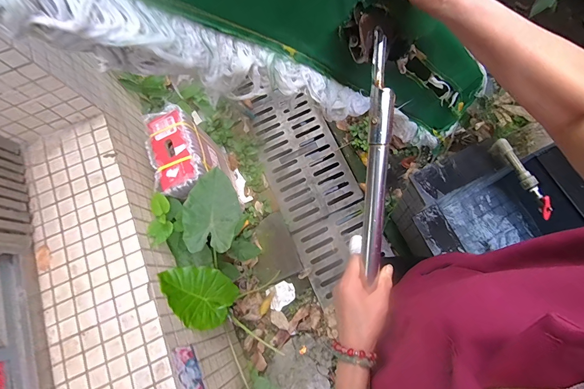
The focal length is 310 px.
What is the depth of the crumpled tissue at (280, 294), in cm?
132.2
